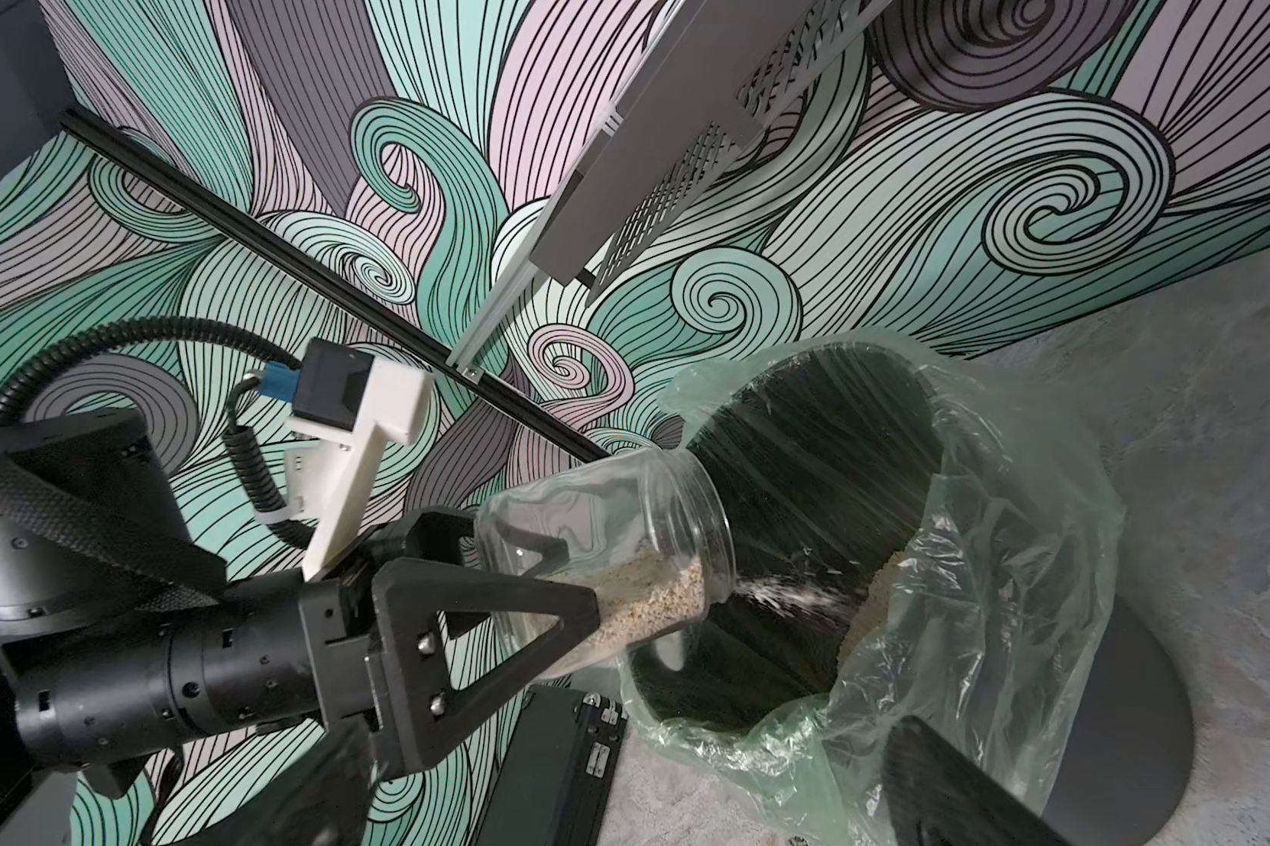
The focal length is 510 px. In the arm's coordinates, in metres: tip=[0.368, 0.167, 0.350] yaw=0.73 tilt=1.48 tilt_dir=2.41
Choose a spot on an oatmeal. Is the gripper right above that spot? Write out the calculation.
Oatmeal: at (650, 594)
Where the gripper would land: below the image
Gap right in the image ≈ -0.053 m
Gap up in the image ≈ 0.105 m
Image right, in the arm's axes = (cos(yaw), sin(yaw)) = (cos(0.73), sin(0.73)) = (0.745, 0.667)
Image up, in the arm's axes = (-sin(yaw), cos(yaw)) = (-0.667, 0.745)
Move = gap right * image right + gap up * image up = -0.053 * (0.745, 0.667) + 0.105 * (-0.667, 0.745) = (-0.110, 0.043) m
Target = tip + move = (0.368, 0.167) + (-0.110, 0.043) = (0.258, 0.210) m
Distance to move = sqrt((-0.110)^2 + 0.043^2) = 0.118 m
Lined up (within 0.02 m)? 0.118 >= 0.02, so no
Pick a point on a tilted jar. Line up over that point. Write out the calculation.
Tilted jar: at (606, 515)
Where the gripper would land: below the image
Gap right in the image ≈ -0.048 m
Gap up in the image ≈ 0.128 m
Image right, in the arm's axes = (cos(yaw), sin(yaw)) = (cos(0.73), sin(0.73)) = (0.745, 0.667)
Image up, in the arm's axes = (-sin(yaw), cos(yaw)) = (-0.667, 0.745)
Move = gap right * image right + gap up * image up = -0.048 * (0.745, 0.667) + 0.128 * (-0.667, 0.745) = (-0.121, 0.063) m
Target = tip + move = (0.368, 0.167) + (-0.121, 0.063) = (0.247, 0.230) m
Distance to move = sqrt((-0.121)^2 + 0.063^2) = 0.136 m
Already lined up (within 0.02 m)? 0.136 >= 0.02, so no
